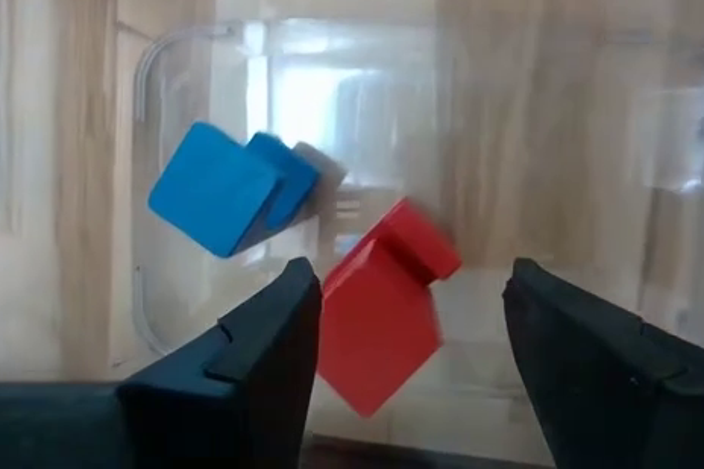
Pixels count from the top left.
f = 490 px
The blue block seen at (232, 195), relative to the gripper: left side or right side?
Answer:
left
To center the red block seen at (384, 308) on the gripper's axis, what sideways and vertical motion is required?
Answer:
left by 0.5 cm / down by 2.8 cm
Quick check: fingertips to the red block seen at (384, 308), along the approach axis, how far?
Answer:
about 3.5 cm
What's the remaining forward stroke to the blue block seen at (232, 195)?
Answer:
about 3.4 cm
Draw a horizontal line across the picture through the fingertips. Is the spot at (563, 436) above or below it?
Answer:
below
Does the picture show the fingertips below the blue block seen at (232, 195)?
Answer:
yes
